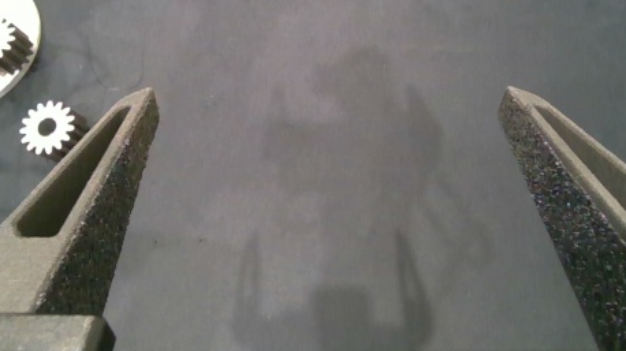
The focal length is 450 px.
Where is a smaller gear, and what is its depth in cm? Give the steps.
Position in the image: (55, 126)
Edges: (35, 152), (68, 106)
Size in the image = sqrt((68 - 35)^2 + (152 - 106)^2) = 57 px
Actual size ≈ 4.0 cm
Distance = focal length * actual size / size in the image = 450 * 4.0 / 57 = 31.6 cm
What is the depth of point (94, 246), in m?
0.084
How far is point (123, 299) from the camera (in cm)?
31.3
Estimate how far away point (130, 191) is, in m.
0.106
